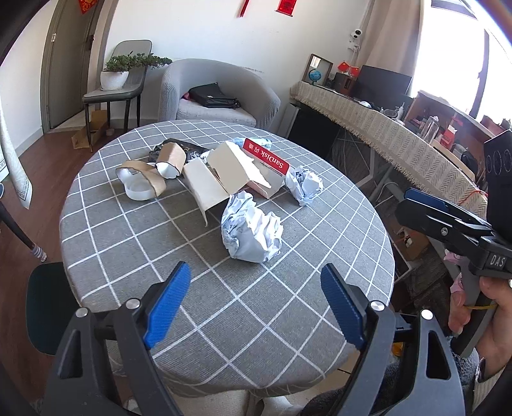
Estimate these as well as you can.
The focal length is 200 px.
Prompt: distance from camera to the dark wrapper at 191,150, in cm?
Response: Approximately 25.4cm.

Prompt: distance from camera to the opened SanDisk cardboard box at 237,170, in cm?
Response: Approximately 17.9cm.

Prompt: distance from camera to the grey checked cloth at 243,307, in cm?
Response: Approximately 13.6cm.

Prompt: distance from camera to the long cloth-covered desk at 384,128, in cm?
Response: Approximately 72.2cm.

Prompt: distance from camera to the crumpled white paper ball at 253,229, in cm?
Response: Approximately 15.3cm.

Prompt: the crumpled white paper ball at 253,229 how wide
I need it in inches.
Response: Looks like 2.2in.

